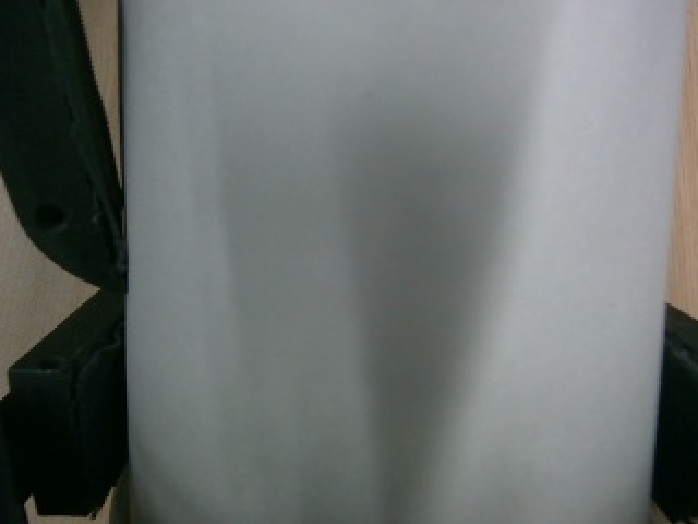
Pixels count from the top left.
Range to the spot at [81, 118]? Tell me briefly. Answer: Estimated at 4.8 centimeters.
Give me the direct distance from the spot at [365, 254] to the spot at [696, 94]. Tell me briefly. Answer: roughly 25.0 centimeters
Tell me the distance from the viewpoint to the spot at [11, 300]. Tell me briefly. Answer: Somewhere near 14.0 centimeters.
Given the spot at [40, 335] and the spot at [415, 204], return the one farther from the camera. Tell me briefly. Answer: The spot at [40, 335], by depth.
